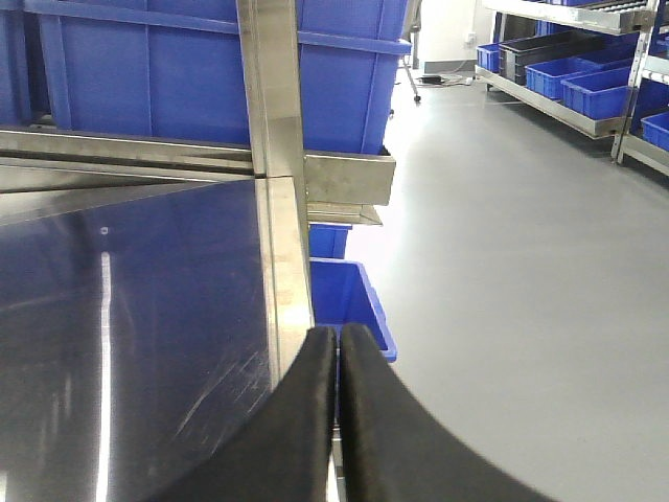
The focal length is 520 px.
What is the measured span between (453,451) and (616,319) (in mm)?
1825

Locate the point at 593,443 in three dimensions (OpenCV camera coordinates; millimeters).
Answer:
(609, 497, 1239)

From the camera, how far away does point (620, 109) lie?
288.6 cm

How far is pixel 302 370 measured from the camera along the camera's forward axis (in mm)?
94

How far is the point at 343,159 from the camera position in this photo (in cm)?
72.2

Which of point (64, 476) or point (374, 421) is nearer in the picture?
point (374, 421)

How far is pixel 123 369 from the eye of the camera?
346 millimetres

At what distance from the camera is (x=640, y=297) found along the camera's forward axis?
1.762 m

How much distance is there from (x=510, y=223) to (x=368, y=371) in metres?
2.311

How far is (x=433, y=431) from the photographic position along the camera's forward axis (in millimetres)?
75

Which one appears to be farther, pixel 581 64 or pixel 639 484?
pixel 581 64

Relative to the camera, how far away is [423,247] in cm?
210.3

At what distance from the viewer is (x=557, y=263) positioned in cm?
196.4

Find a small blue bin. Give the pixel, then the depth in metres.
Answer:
(351, 297), 1.263 metres

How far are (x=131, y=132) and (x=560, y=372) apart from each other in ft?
4.200

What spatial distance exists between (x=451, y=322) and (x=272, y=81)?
1228 mm

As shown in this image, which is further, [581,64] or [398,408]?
[581,64]

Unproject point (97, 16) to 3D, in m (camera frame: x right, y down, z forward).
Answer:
(-0.285, -0.262, 0.627)
